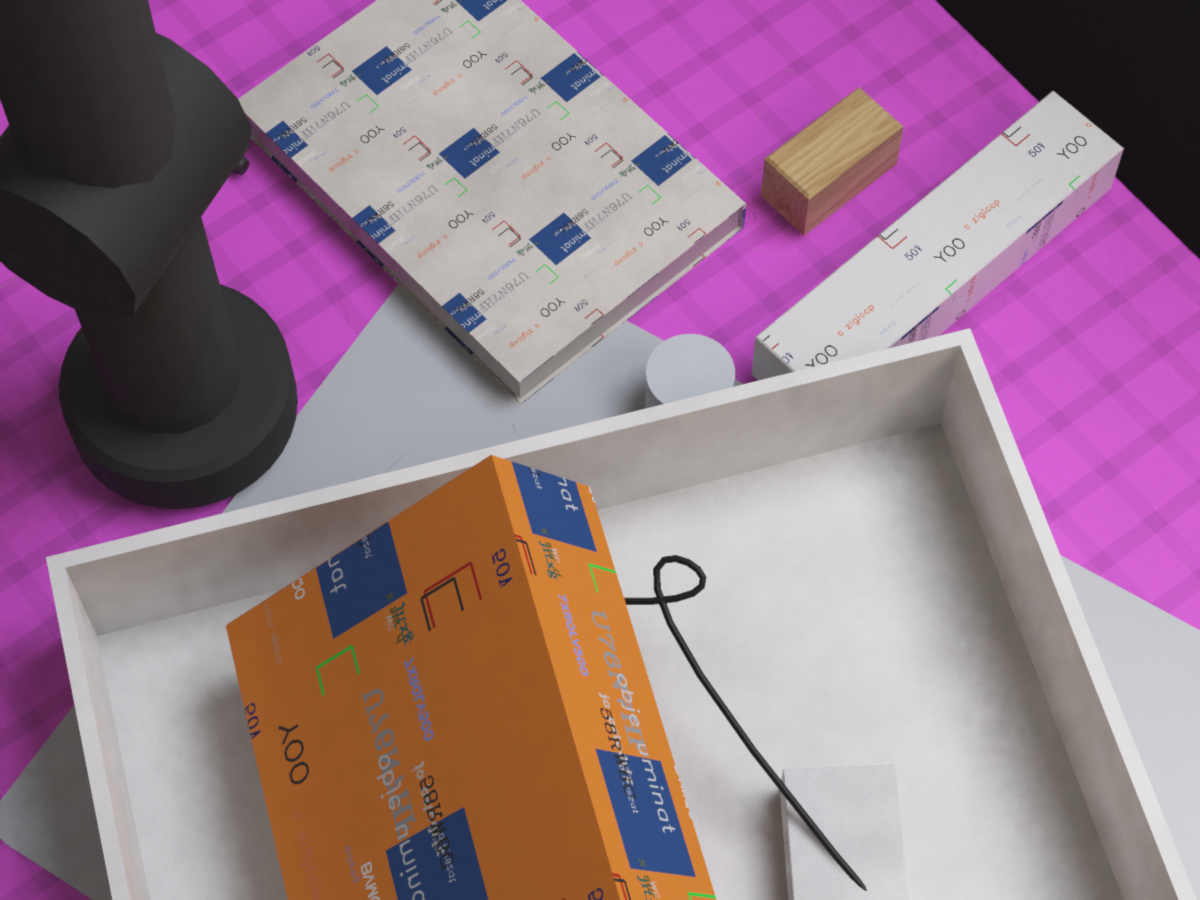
What's the range from the camera to the book at <492, 177>? Round it. Reply in plain English.
Estimated at 118 cm.

Does the box at <950, 244> fall at a range of less than 200 cm from the camera?
Yes

Which is nearest the camera out of the surface at <131, 895> and the surface at <324, 297>? Reply in plain English.
That would be the surface at <131, 895>.

need distance the book at <492, 177> to the block at <831, 161>
Round it. Reply in plain English.
Around 16 cm, point to point.

Has the surface at <699, 801> got more than 59 cm of space between it and the camera?
Yes

Tell me: the surface at <294, 847> or the surface at <592, 223>, which is nearer the camera? Reply in plain English.
It looks like the surface at <294, 847> is nearer.

If you stretched a string from the surface at <261, 831> straight to the surface at <131, 895>, how long would it be? Round it. Reply in plain English.
I'd say 9 cm.

